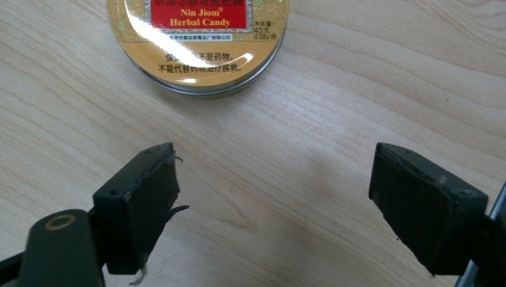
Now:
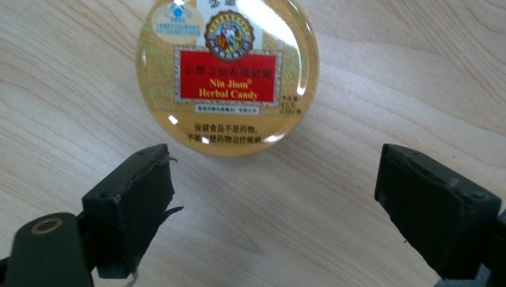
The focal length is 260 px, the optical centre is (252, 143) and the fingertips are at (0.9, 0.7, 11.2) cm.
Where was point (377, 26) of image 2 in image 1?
out of view
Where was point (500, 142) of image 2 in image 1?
[490, 81]
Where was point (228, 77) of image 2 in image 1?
[199, 6]
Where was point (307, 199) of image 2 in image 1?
[299, 157]
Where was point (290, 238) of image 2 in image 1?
[287, 207]
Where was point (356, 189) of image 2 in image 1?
[351, 142]
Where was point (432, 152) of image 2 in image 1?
[423, 95]
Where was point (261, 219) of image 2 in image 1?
[251, 185]
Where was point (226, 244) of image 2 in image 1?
[211, 220]
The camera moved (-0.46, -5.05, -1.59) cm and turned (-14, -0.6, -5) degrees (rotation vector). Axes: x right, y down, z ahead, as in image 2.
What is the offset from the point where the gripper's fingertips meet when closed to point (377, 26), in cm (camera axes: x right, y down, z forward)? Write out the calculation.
Same point in image 1: out of view, so can't triangulate
Depth by eye ≈ 12.0 cm
Right of the camera = (x − centre x) × depth / focal length = (377 − 252) × 12.0 / 260 = 5.8 cm
Down from the camera = (y − centre y) × depth / focal length = (26 − 143) × 12.0 / 260 = -5.4 cm
From the fingertips = (right, down, depth) − fingertips = (5.8, -5.4, 12.0) − (0.9, 0.7, 11.2) = (4.9, -6.1, 0.8) cm
If I closed now, would that point be between the fingertips? no
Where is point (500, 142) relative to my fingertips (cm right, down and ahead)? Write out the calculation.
Same point in image 1: (490, 81)
Lens distortion: small
Corrected for the turn = (490, 81) rotated by (14, 0.6, 5) degrees = (523, 31)
Parallax in y = 31 − 142 = -111 px
Pixels from centre = 31 − 143 = -112 px
Depth = (focal length × move down − pixels from centre × move ahead) / parallax = (260 × (-5.05) − (-112) × (-1.59)) / (-111) = (-1313 − 178.08) / (-111) = -1491.08 / (-111) = 13.4 cm
Right of the camera = (x − centre x) × depth / focal length = (500 − 252) × 13.4 / 260 = 12.8 cm
Down from the camera = (y − centre y) × depth / focal length = (142 − 143) × 13.4 / 260 = -0.1 cm
From the fingertips = (right, down, depth) − fingertips = (12.8, -0.1, 13.4) − (0.9, 0.7, 11.2) = (11.9, -0.8, 2.2) cm
If I closed now, would that point be between the fingertips? no
